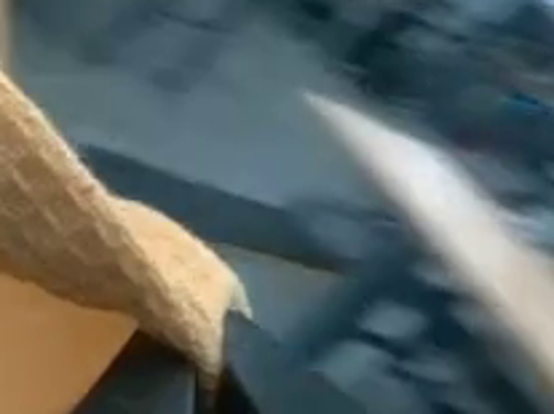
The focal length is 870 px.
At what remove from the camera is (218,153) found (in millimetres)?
3811

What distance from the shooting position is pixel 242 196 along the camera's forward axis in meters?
3.674

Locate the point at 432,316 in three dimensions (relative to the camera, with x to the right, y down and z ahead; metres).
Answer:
(0.459, 0.338, 2.817)

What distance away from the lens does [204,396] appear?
0.289ft

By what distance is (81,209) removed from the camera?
10.0cm

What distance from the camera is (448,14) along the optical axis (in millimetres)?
4242

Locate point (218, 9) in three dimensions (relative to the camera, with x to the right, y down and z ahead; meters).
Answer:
(-0.308, -0.988, 4.335)

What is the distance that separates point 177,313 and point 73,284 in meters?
0.015

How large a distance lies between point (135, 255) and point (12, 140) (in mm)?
20

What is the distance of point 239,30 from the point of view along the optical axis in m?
4.504

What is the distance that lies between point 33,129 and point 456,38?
14.083 ft

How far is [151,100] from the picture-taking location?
3.785 meters

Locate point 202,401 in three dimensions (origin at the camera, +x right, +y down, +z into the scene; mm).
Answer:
(-8, 20, 88)

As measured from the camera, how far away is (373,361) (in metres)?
2.905

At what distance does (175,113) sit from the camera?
151.76 inches
